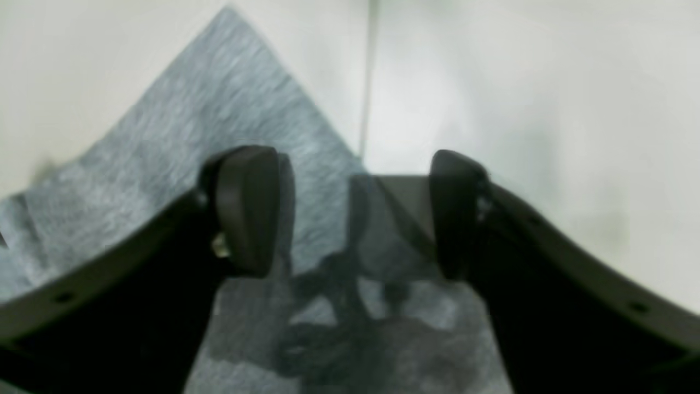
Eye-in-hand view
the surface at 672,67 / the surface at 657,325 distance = 0.106 m
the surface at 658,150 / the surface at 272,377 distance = 0.177 m
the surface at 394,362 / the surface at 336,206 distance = 0.071 m
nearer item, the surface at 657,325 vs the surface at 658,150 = The surface at 657,325
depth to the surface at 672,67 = 0.100 m
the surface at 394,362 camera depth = 0.128 m
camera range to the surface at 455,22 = 0.110 m
